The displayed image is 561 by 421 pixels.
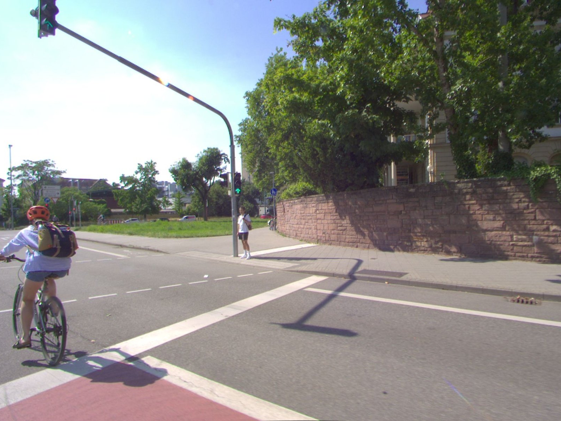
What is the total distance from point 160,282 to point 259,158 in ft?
97.0

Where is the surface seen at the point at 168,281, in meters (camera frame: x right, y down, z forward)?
(-2.77, 1.68, 8.68)

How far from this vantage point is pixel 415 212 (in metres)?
11.8

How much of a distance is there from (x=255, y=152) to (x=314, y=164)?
23.2 meters

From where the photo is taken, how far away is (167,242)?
19739 mm

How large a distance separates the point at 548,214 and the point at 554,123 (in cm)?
232

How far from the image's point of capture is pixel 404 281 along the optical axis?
7.74 meters

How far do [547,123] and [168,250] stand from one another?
1496cm

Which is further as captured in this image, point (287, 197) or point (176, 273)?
point (287, 197)

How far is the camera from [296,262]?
453 inches

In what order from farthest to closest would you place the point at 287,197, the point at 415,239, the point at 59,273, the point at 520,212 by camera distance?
the point at 287,197
the point at 415,239
the point at 520,212
the point at 59,273

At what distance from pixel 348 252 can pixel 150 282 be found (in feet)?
23.9

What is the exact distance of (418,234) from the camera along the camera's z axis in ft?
38.6

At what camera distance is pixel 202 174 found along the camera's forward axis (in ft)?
169

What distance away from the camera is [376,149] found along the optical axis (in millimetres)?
12858

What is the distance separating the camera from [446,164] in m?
26.0

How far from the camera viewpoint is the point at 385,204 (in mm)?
12858

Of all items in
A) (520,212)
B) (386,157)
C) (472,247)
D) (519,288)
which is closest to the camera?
(519,288)

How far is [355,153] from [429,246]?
5.04 meters

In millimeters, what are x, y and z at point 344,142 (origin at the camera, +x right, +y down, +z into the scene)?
(2506, -2571, 13399)

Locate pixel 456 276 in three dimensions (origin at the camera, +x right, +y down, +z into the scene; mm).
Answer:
(4135, 1499, 7828)

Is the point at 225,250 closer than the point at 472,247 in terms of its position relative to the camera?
No
